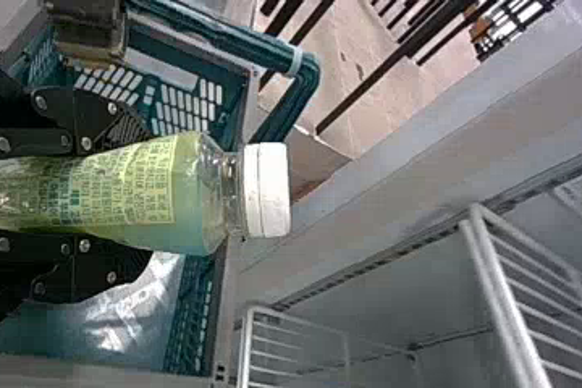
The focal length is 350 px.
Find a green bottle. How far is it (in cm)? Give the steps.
Position in the image: (164, 194)
Endpoints: (131, 146), (131, 244)
Size in the image = 244 - 146 = 98 px
Physical size ≈ 4.1 cm
Distance from the camera = focal length * physical size / size in the image = 350 * 4.1 / 98 = 14.6 cm
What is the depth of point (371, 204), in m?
0.28
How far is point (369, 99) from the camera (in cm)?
168.4
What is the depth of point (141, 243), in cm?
14.6
